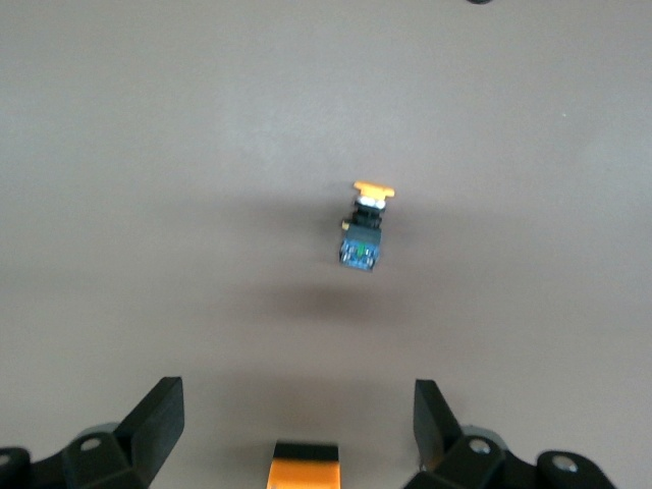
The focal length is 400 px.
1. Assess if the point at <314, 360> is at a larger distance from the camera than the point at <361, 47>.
Yep
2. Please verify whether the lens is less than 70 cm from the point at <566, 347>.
Yep
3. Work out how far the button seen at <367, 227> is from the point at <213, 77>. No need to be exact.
20 cm
